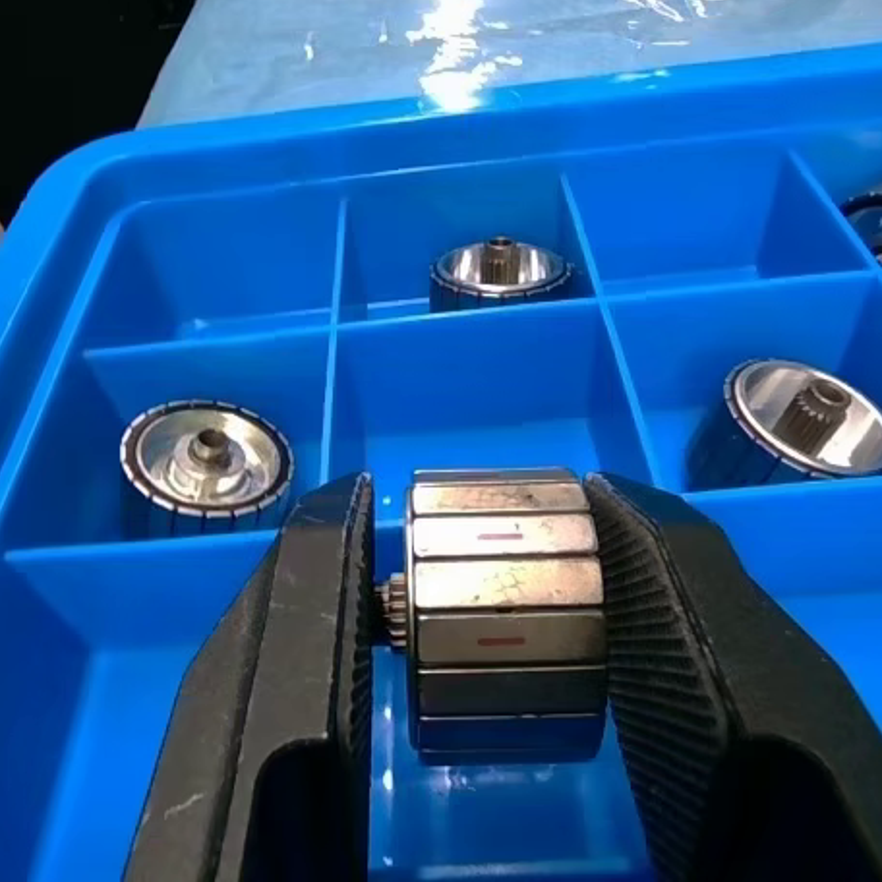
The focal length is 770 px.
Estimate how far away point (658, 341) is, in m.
0.15
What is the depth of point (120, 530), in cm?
15.0
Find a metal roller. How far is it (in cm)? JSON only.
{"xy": [207, 465], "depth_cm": 14.2}
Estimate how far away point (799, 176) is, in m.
0.17
